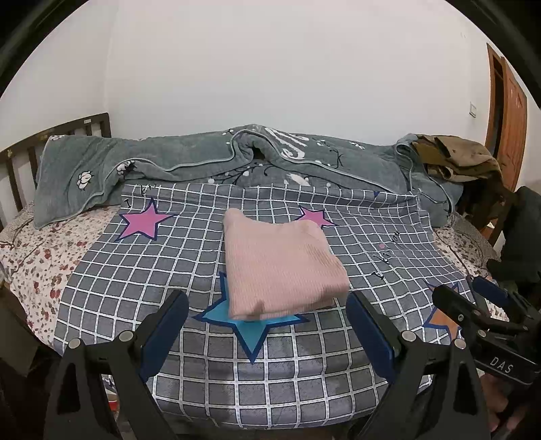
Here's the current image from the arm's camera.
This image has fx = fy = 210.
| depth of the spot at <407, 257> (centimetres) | 45.6 |
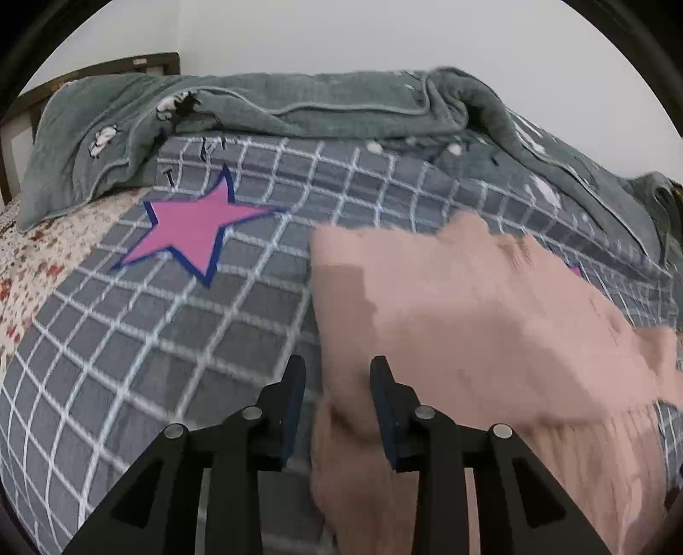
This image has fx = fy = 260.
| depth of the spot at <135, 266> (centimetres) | 18.1 |
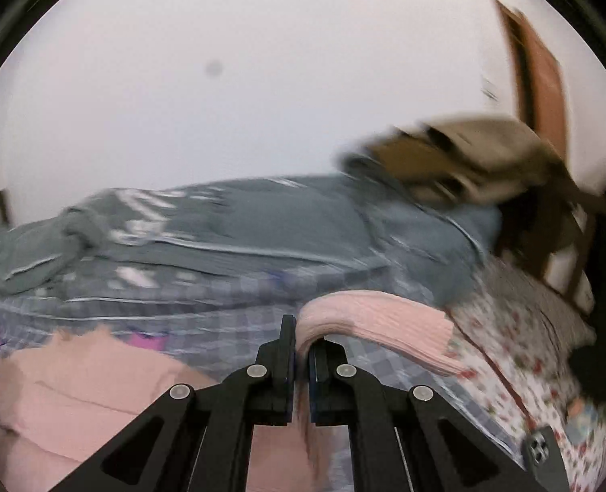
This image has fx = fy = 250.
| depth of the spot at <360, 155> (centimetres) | 43.7 |
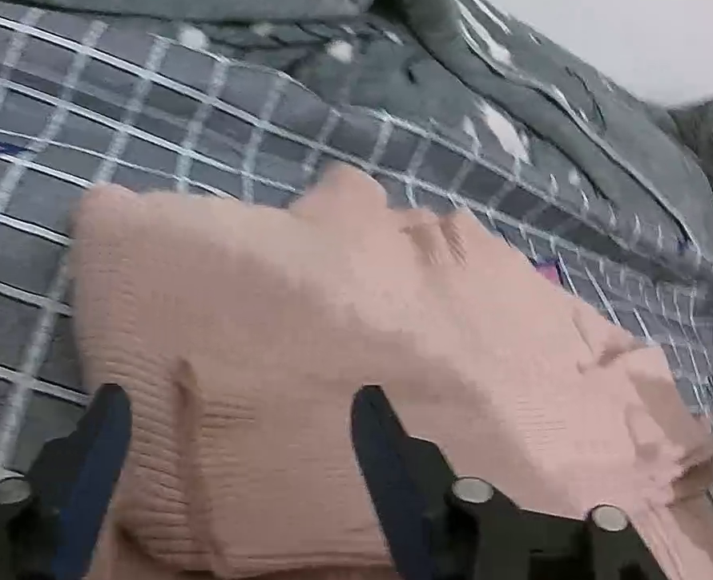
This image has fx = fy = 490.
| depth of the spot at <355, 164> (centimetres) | 34.8 |
